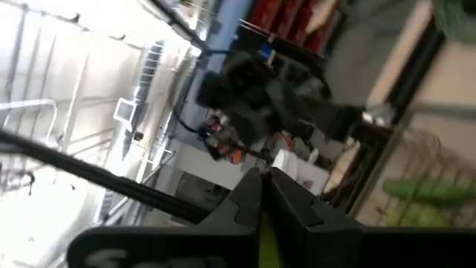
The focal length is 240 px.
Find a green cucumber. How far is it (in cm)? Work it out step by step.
Pixel: (439, 193)
Edges: (427, 202), (429, 180)
Apparent size = √((429 − 427)² + (202 − 180)²) = 22 px
Physical size ≈ 3.6 cm
Distance = focal length × physical size / apparent size = 240 × 3.6 / 22 = 39.3 cm
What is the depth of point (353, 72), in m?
2.933
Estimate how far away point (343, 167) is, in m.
0.674
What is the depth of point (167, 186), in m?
5.111
